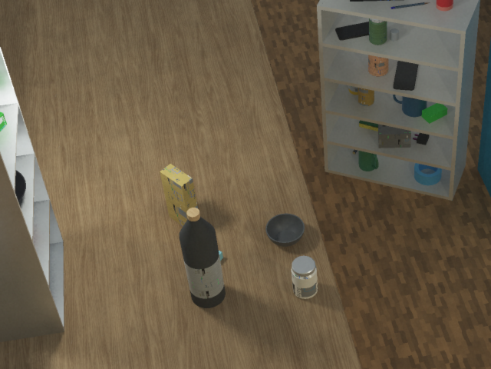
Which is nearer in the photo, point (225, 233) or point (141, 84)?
point (225, 233)

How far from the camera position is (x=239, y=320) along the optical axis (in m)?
2.584

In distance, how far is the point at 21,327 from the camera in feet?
8.441

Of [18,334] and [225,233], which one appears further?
[225,233]

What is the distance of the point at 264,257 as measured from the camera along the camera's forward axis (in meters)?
2.719

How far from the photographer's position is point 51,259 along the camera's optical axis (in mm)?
2770

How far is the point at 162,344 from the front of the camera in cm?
255.6

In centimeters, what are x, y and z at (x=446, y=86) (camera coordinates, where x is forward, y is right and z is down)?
(372.2, 72.1, -35.0)

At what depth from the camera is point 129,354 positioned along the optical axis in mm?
2543

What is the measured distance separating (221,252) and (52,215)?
1.494 feet

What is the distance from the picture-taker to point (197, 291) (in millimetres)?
2578

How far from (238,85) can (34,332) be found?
104.0 cm

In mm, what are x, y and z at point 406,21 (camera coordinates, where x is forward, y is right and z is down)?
(3486, 542, -547)

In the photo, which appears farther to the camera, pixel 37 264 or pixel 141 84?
pixel 141 84

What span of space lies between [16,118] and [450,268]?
1925 millimetres

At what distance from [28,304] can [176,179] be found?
0.494 m

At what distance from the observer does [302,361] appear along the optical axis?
8.149 ft
